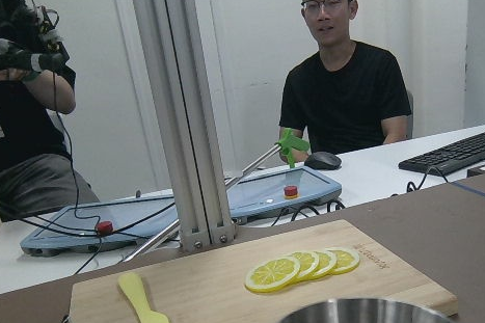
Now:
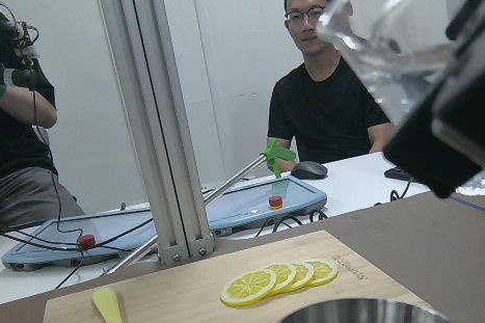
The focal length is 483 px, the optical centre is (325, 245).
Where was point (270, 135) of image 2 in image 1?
[283, 125]
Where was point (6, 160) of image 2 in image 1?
[23, 146]
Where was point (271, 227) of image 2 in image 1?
[288, 217]
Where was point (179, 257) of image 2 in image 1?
[200, 243]
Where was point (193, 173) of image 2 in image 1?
[216, 161]
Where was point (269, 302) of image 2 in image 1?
[293, 289]
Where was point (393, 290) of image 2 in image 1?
[415, 279]
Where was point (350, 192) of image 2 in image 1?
[364, 183]
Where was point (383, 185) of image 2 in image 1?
[398, 176]
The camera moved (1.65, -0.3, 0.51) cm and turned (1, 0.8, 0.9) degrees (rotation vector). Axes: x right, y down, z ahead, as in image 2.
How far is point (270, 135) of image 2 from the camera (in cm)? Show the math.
Same point in image 1: (283, 125)
Lens distortion: small
Without the rotation = (283, 125) rotated by (-1, -0.8, -0.9) degrees = (275, 134)
Parallax in x = 275 - 270 = 5 px, too small to triangulate
Depth by eye ≈ 191.1 cm
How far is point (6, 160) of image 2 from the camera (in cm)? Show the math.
Same point in image 1: (23, 146)
Lens distortion: small
Without the rotation = (23, 146) rotated by (-1, -0.8, -0.9) degrees = (13, 159)
Parallax in x = 13 - 6 = 7 px, too small to triangulate
Depth by eye ≈ 134.7 cm
